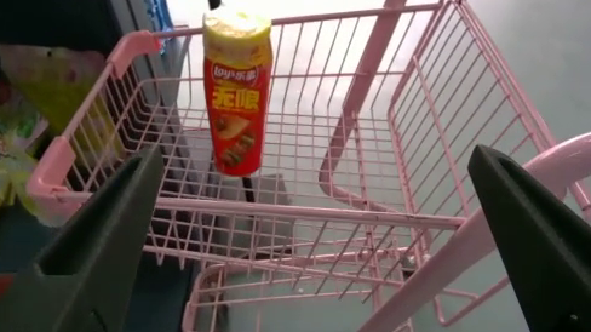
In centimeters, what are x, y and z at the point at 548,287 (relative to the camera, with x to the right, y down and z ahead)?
(5.3, 2.6, 8.5)

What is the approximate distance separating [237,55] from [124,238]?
309 millimetres

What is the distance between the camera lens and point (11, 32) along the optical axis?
51.1 centimetres

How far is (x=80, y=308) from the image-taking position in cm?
7.1

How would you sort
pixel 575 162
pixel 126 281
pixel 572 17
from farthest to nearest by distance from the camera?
pixel 572 17, pixel 575 162, pixel 126 281

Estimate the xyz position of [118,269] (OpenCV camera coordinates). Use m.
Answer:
(-0.040, 0.024, 0.088)

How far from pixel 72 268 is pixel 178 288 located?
792 mm

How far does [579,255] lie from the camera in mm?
85

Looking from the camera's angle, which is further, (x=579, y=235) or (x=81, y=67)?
(x=81, y=67)

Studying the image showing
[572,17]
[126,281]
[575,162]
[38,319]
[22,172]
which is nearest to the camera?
[38,319]

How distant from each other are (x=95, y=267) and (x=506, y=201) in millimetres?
97

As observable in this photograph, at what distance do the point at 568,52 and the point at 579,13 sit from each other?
1.239ft

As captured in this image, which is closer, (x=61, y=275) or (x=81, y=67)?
(x=61, y=275)

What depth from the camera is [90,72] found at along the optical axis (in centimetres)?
51.4

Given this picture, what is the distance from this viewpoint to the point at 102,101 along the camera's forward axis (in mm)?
463

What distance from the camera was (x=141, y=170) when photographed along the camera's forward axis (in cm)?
10.6

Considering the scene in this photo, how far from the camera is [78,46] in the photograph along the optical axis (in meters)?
0.52

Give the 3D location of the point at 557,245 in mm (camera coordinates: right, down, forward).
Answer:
(54, 16, 83)

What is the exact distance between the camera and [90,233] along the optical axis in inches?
3.41

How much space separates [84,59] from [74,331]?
20.82 inches

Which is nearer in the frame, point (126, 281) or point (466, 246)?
point (126, 281)

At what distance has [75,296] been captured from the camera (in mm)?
70
